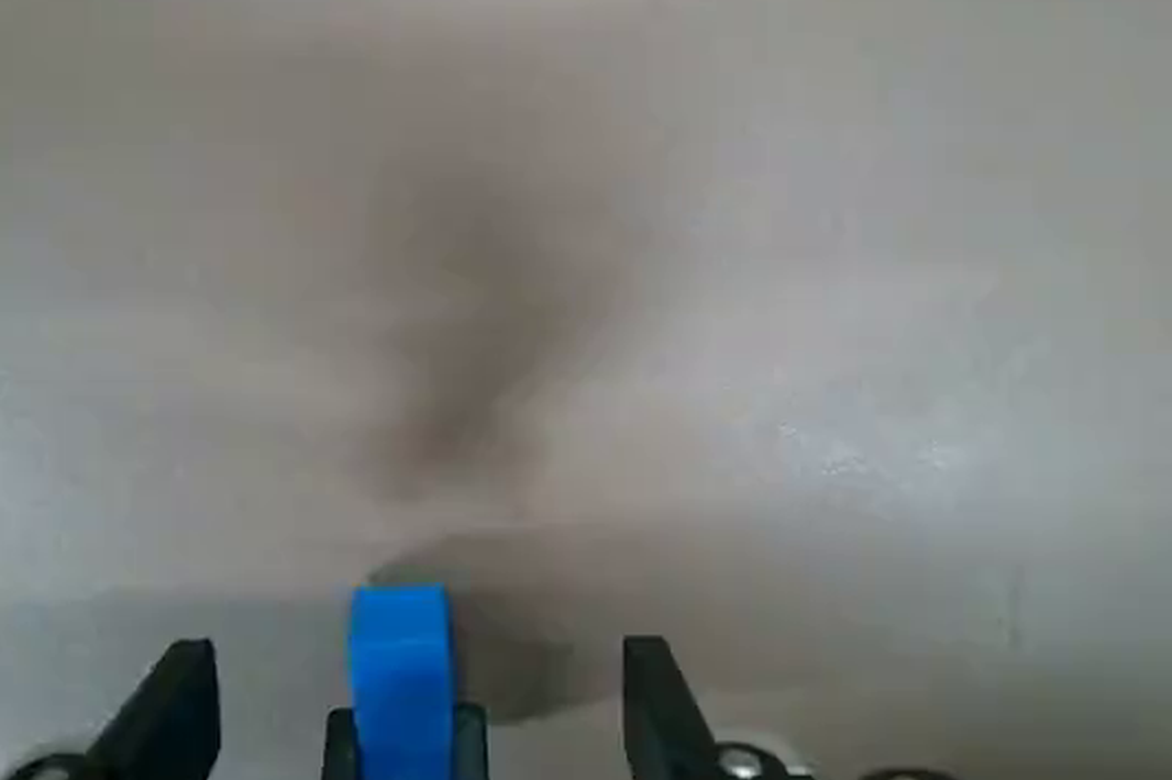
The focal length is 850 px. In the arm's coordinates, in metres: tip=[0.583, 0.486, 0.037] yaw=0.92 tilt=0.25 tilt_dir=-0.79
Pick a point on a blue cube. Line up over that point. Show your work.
Blue cube: pixel (401, 673)
Spot straight below the gripper: (426, 655)
Error right in the image ≈ -0.004 m
Error up in the image ≈ 0.000 m
Image right, in the arm's axes = (cos(yaw), sin(yaw)) = (cos(0.92), sin(0.92)) = (0.606, 0.796)
Image up, in the arm's axes = (-sin(yaw), cos(yaw)) = (-0.796, 0.606)
Move = error right · image right + error up · image up = -0.004 · (0.606, 0.796) + 0.000 · (-0.796, 0.606) = (-0.002, -0.003) m
Target = tip + move = (0.583, 0.486) + (-0.002, -0.003) = (0.581, 0.483) m
Distance to move = √((-0.002)² + (-0.003)²) = 0.004 m
Already lined up (within 0.02 m)? 0.004 < 0.02, so yes
